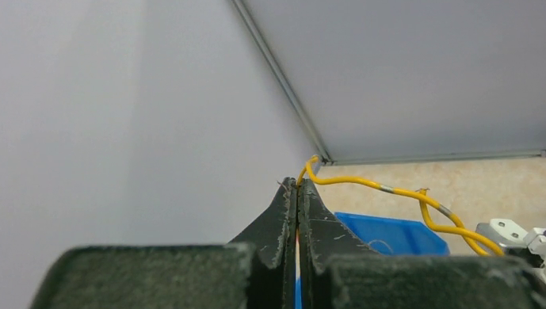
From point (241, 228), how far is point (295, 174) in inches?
10.58

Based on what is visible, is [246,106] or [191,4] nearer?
[191,4]

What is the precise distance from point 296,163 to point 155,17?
1.922ft

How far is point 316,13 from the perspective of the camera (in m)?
0.855

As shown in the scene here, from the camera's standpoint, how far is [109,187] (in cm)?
70.0

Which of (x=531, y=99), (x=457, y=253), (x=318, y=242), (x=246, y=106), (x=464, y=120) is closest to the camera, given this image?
(x=318, y=242)

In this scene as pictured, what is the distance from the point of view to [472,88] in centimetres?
77.5

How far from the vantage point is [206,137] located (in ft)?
2.854

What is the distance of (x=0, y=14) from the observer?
58.5cm

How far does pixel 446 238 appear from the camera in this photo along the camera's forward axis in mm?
712

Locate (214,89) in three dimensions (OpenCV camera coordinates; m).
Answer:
(-0.150, -0.167, 0.892)

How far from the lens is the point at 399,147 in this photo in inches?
39.93

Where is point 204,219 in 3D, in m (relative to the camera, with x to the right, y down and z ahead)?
(-0.165, 0.157, 0.854)

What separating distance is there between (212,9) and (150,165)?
44.0cm

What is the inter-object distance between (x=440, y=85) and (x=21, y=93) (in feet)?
2.842

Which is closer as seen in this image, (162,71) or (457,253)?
(457,253)

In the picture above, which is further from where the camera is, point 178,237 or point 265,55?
point 265,55

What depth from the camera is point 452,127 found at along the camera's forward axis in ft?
2.861

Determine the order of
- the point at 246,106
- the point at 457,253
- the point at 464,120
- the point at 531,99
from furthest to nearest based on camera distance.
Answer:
1. the point at 246,106
2. the point at 464,120
3. the point at 531,99
4. the point at 457,253

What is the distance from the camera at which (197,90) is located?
85.5 centimetres

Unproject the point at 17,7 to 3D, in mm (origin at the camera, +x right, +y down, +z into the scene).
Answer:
(-434, -250, 601)

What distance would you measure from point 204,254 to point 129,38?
804 millimetres

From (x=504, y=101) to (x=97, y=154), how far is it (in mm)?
892
